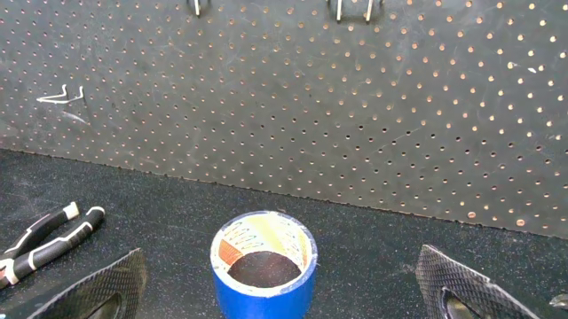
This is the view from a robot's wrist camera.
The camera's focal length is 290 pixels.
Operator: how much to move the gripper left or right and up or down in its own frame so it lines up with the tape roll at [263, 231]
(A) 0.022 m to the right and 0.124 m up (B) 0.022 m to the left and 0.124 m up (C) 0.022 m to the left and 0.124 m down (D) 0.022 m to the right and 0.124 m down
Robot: (C)
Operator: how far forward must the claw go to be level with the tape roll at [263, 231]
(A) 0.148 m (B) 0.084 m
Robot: (A)
